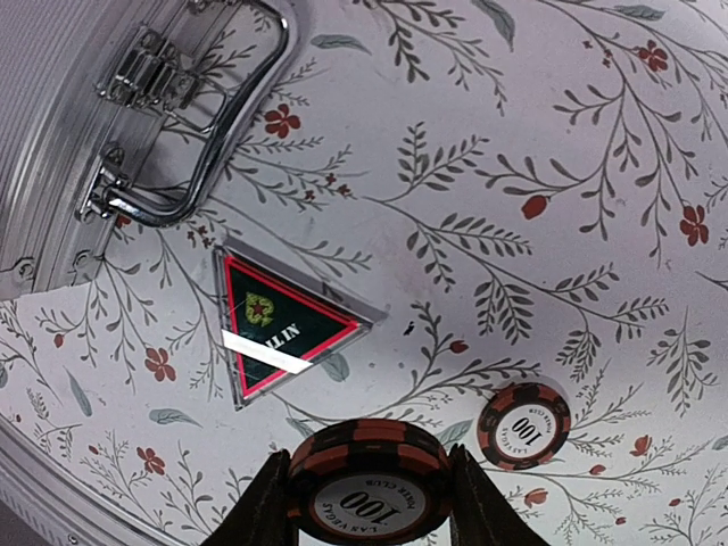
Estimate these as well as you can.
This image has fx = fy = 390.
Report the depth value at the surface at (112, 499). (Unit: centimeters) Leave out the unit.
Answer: 18.2
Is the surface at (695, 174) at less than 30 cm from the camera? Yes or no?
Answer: Yes
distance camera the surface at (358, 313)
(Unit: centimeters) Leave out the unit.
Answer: 14.7
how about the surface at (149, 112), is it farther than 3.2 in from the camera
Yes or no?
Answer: Yes
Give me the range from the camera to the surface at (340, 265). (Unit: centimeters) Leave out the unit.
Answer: 14.5
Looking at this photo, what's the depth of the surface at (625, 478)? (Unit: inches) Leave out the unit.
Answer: 5.6
